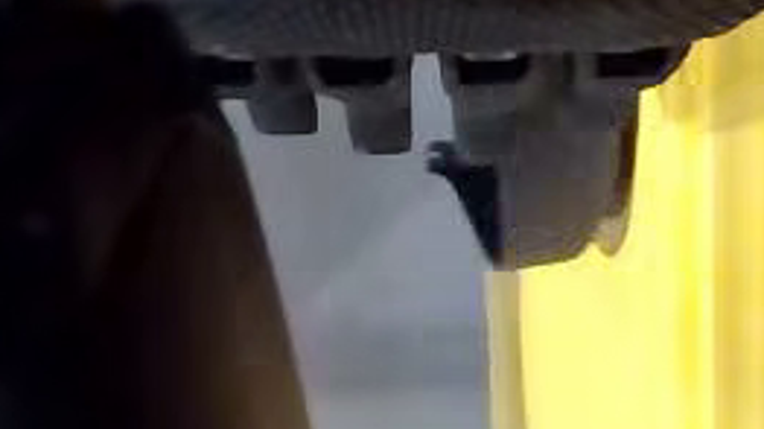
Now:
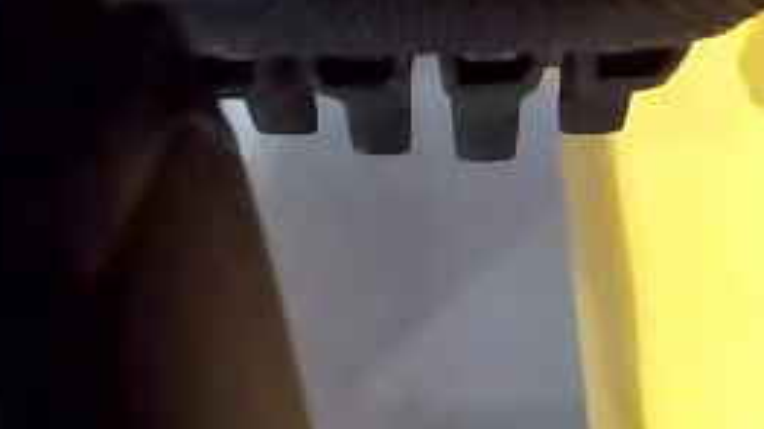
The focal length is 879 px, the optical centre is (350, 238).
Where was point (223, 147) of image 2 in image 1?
on the gripper
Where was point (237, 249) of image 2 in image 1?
on the gripper
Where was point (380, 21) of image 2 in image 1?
on the gripper
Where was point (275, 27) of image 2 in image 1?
on the gripper
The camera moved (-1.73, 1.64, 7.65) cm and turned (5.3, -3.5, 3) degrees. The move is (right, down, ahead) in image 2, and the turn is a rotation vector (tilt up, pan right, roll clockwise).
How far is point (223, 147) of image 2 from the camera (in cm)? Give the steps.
Match in image 1: it moves with the camera, so can't triangulate
Estimated depth ≈ 6.8 cm
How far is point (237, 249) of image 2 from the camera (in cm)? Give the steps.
Match in image 1: it moves with the camera, so can't triangulate
Estimated depth ≈ 6.7 cm
